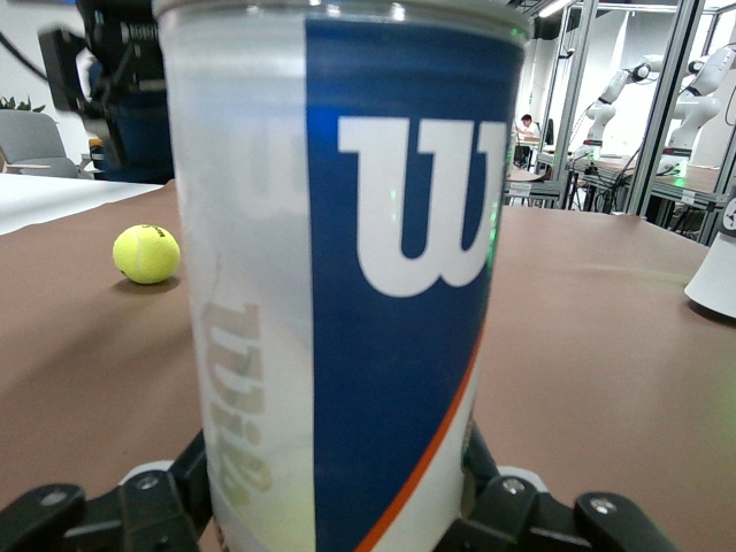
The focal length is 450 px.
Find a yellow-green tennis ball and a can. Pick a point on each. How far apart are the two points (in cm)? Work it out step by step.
Yellow-green tennis ball: at (146, 253), depth: about 47.8 cm
Can: at (340, 127), depth: about 6.6 cm
Difference across the image: about 23.8 cm
Depth difference = 47.8 - 6.6 = 41.2 cm
Distance = sqrt(difference across the image^2 + depth difference^2) = sqrt(23.8^2 + 41.2^2) = 47.6 cm
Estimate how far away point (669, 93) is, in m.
0.991
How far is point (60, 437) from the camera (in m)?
0.269
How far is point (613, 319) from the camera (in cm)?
48.9
